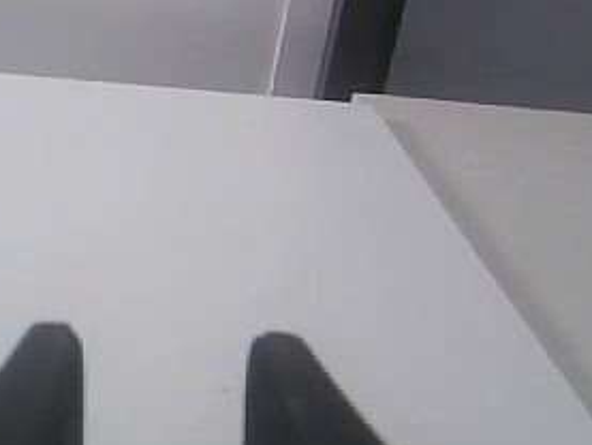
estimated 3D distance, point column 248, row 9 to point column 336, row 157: 11 in
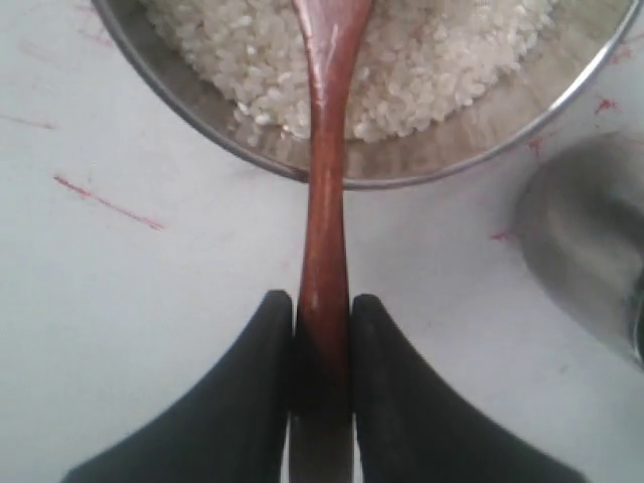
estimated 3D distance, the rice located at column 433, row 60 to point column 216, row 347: 6 in
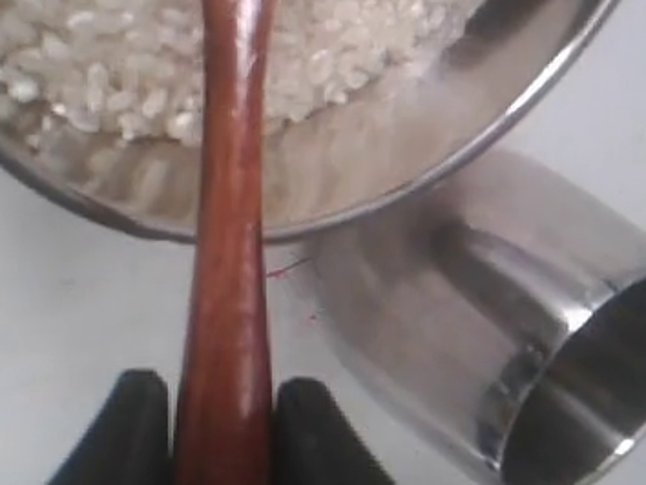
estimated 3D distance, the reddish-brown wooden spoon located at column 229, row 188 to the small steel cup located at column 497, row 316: 4 in
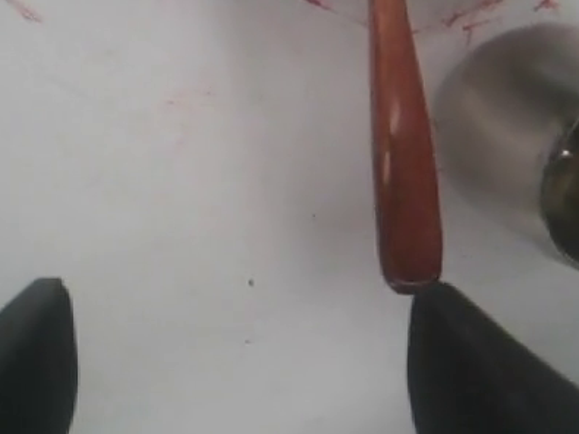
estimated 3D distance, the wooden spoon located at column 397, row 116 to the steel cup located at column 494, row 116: 3 in
